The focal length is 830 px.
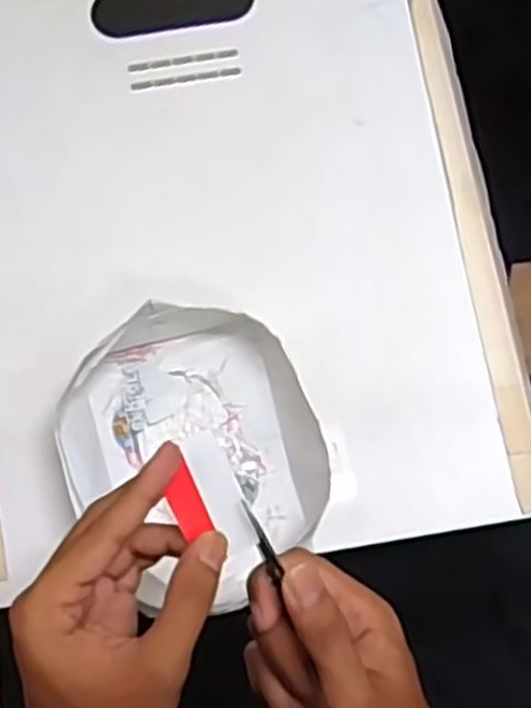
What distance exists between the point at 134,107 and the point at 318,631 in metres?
0.42

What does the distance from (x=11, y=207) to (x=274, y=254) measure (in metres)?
0.19

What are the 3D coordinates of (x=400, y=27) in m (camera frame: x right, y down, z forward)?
(0.100, -0.242, 0.654)

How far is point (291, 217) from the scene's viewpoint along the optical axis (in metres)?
0.61

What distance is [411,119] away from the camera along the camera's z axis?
2.081 ft

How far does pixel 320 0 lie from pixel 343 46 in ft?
0.14

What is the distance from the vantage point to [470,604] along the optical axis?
703mm

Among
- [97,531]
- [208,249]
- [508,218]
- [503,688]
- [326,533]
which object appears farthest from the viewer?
[508,218]

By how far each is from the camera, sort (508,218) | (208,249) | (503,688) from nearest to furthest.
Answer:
(208,249)
(503,688)
(508,218)

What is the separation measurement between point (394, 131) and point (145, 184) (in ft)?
0.61

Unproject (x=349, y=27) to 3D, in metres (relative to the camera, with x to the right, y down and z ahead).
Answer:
(0.062, -0.244, 0.655)

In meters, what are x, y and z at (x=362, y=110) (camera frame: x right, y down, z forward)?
(0.070, -0.178, 0.638)

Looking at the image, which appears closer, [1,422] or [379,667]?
[379,667]

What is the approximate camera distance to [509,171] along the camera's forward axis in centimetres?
74.1

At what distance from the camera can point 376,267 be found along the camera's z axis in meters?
0.61

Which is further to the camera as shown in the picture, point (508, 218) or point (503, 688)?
point (508, 218)

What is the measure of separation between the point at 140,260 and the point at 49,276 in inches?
2.60

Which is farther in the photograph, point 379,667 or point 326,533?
point 326,533

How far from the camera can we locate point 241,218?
613mm

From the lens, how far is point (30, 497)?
21.63 inches

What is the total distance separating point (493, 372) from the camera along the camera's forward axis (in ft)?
1.93

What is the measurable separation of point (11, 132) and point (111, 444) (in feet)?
0.81

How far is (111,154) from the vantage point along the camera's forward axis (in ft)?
2.03
